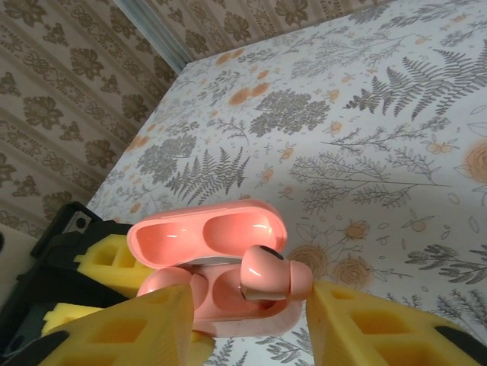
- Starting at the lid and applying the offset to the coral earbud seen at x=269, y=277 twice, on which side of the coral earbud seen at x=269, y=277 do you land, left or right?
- Right.
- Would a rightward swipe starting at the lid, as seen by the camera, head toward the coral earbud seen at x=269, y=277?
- Yes.
